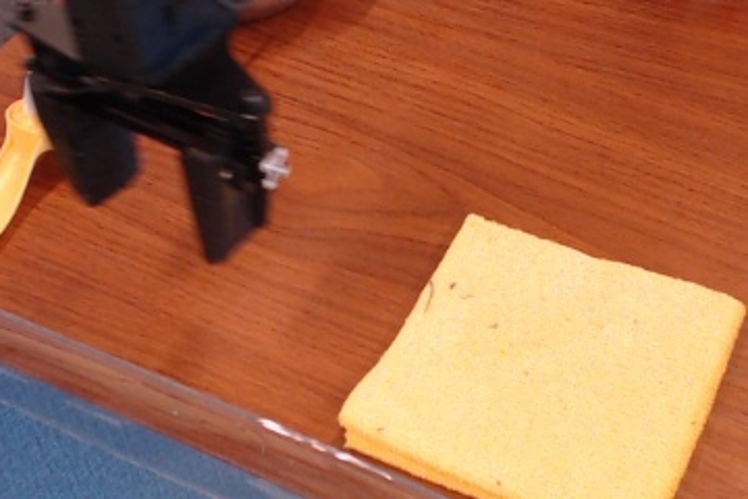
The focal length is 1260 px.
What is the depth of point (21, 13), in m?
0.41
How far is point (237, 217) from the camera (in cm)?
40.9
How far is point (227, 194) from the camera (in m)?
0.38
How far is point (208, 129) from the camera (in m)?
0.38
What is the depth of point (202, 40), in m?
0.39
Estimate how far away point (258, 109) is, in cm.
36.6
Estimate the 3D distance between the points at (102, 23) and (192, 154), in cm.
4.5
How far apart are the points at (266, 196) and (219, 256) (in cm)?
2.5
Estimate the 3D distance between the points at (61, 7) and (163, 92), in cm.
6.2
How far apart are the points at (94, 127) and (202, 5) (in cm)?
7.0
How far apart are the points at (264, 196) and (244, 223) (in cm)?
1.2
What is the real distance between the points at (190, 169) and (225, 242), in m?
0.03
